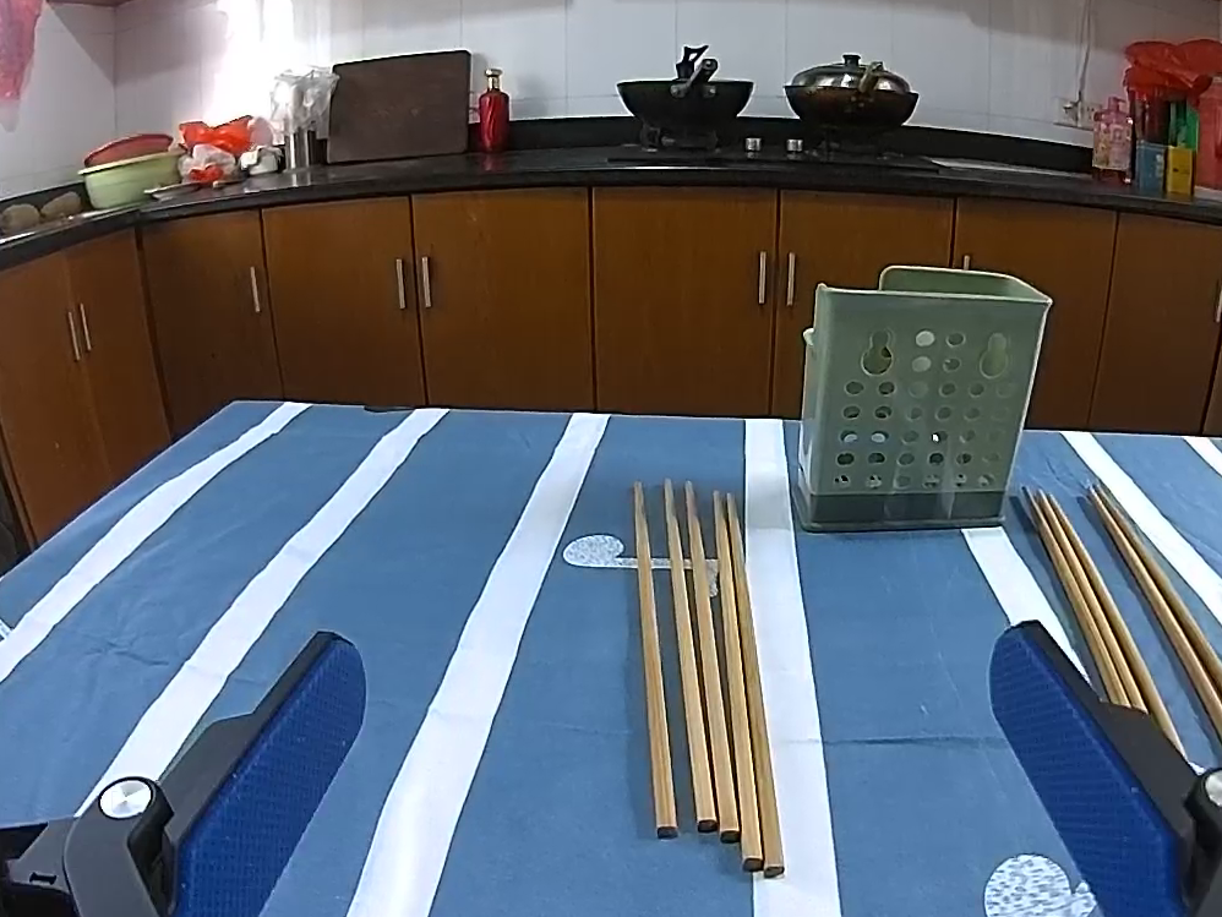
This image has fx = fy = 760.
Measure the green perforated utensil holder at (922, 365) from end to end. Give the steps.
True size ~ 15.5 cm
Edges: (914, 526), (930, 269)
Size in pixels = sqrt((930 - 914)**2 + (526 - 269)**2) = 257 px
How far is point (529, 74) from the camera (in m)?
1.887
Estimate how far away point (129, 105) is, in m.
1.860
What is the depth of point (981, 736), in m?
0.273
